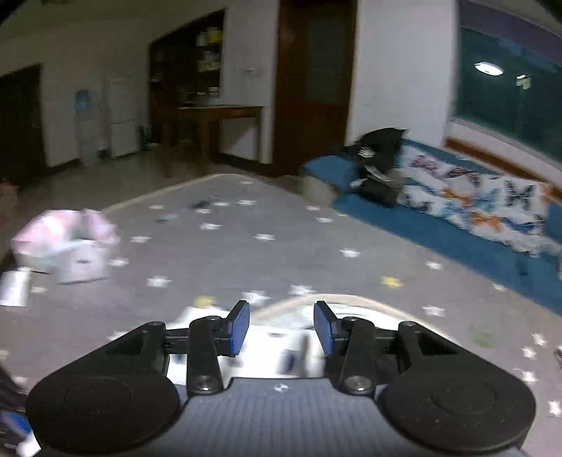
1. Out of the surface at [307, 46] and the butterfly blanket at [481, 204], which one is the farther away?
surface at [307, 46]
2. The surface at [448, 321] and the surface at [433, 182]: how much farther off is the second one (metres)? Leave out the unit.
1.12
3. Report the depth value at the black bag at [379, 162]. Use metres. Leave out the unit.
1.37
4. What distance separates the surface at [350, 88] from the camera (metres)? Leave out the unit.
1.80
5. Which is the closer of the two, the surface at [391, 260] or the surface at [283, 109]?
surface at [391, 260]
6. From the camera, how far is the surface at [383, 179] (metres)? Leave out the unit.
1.33
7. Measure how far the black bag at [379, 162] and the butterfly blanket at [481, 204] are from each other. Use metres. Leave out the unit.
0.70
